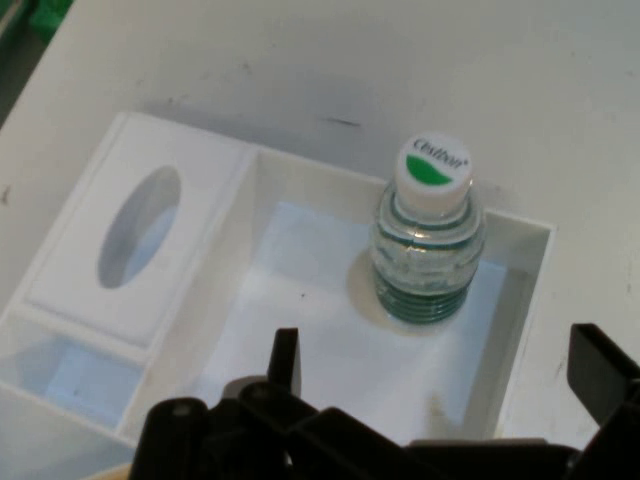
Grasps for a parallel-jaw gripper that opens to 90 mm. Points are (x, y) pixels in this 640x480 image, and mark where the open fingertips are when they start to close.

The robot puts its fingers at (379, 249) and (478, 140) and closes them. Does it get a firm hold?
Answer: Yes

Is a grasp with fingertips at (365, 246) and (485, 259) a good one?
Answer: No

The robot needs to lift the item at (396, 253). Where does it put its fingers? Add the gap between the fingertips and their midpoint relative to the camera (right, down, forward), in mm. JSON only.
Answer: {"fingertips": [[370, 225], [481, 154]], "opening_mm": 63, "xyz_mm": [49, -23, 283]}

